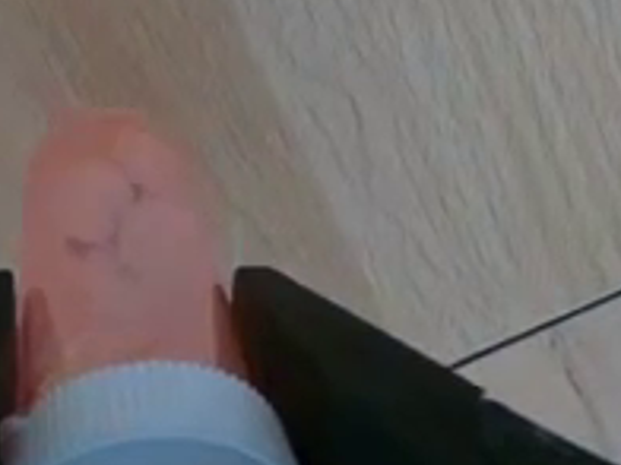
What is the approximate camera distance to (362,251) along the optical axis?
17.2cm

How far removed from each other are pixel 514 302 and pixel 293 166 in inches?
1.93

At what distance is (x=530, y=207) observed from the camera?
17.5 cm

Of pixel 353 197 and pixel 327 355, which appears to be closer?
pixel 327 355

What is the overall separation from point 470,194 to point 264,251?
3.3 centimetres

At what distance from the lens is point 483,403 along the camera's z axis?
3.14 inches

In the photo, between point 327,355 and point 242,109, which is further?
point 242,109

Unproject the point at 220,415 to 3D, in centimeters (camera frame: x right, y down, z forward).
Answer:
(-0.7, 1.4, 7.9)

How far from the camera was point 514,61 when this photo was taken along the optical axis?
0.523 feet

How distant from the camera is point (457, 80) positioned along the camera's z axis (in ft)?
0.520

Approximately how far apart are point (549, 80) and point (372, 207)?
0.031 metres

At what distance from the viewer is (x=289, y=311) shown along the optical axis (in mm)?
97

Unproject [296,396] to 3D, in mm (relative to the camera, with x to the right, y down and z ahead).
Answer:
(-2, 14, 92)

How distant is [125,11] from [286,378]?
0.066 meters

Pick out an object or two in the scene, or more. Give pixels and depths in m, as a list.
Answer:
- small pink bottle [128,289]: 0.099 m

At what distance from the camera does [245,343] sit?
0.335ft

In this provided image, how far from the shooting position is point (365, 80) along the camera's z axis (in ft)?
0.506
